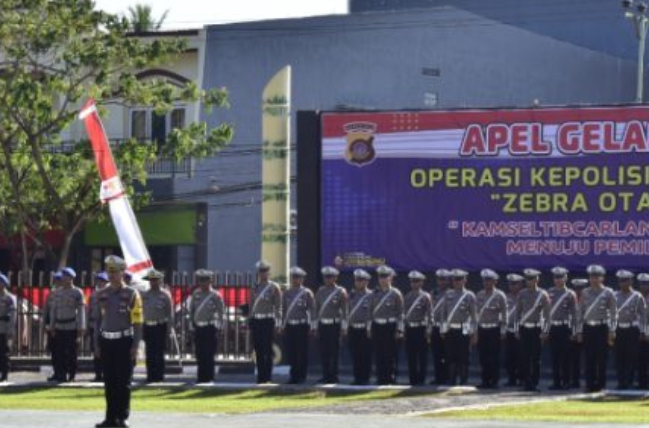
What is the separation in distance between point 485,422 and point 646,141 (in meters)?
12.0

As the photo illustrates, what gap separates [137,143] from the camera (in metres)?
51.2

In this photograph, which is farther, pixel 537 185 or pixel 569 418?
pixel 537 185

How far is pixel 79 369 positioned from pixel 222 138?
15.1 meters

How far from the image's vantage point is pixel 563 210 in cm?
3362

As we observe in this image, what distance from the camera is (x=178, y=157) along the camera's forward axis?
5087 cm

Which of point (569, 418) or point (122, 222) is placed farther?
point (122, 222)

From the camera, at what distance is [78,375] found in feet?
116

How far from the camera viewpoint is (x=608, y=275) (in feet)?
111

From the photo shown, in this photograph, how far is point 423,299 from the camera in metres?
31.2

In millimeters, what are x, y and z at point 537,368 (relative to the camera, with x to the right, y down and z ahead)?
(3178, 2296, 30405)

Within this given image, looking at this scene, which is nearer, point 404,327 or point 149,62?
point 404,327

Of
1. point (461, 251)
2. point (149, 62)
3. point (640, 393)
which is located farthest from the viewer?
point (149, 62)

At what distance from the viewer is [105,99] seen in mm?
50759

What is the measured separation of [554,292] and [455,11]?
32.8 m

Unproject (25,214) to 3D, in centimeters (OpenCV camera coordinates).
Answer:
(-744, 2, 5109)

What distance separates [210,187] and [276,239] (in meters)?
23.0

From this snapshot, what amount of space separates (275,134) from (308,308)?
4732mm

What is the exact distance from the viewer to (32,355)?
124 feet

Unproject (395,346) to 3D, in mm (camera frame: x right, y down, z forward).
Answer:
(1088, 2049, 31534)

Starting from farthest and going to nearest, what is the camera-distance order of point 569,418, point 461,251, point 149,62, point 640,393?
1. point 149,62
2. point 461,251
3. point 640,393
4. point 569,418

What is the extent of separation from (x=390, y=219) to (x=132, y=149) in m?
17.5

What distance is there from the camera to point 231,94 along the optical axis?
5769cm
